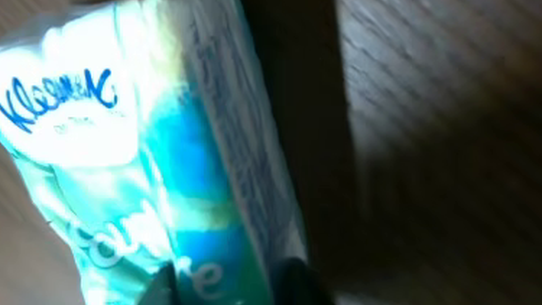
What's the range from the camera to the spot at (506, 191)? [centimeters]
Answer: 8
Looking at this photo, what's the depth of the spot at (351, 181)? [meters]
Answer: 0.09
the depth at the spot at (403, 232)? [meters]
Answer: 0.09
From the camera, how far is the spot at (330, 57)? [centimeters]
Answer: 8
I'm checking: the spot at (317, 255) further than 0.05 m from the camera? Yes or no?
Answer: Yes.
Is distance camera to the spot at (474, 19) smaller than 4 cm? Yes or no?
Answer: No.
